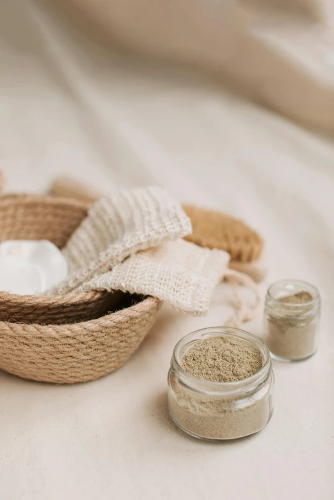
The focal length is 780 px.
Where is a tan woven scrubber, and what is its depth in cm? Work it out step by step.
Pixel: (223, 234)
Endpoints: (183, 208), (260, 252)
Span in pixels = sqrt((260 - 183)^2 + (252 - 208)^2) = 89 px
True span: about 7.6 cm
Distance from the camera = focal length * true span / span in pixels = 780 * 7.6 / 89 = 66.6 cm
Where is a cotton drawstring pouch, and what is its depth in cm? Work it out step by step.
Pixel: (148, 254)
Endpoints: (77, 229), (258, 294)
Span in pixels = sqrt((258 - 77)^2 + (294 - 229)^2) = 192 px
True span: about 13.9 cm
Distance from the camera = focal length * true span / span in pixels = 780 * 13.9 / 192 = 56.5 cm
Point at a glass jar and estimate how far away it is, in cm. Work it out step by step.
Pixel: (219, 397)
Endpoints: (168, 378), (272, 410)
Span in pixels = sqrt((272 - 168)^2 + (410 - 378)^2) = 109 px
True span: about 6.7 cm
Distance from the camera = focal length * true span / span in pixels = 780 * 6.7 / 109 = 47.9 cm
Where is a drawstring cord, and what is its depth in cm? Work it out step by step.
Pixel: (240, 301)
Endpoints: (239, 272), (245, 320)
Span in pixels = sqrt((245 - 239)^2 + (320 - 272)^2) = 48 px
True span: about 3.9 cm
Distance from the camera = focal length * true span / span in pixels = 780 * 3.9 / 48 = 63.4 cm
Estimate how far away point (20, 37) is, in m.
0.845
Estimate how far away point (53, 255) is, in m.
0.624
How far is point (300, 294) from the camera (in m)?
0.570
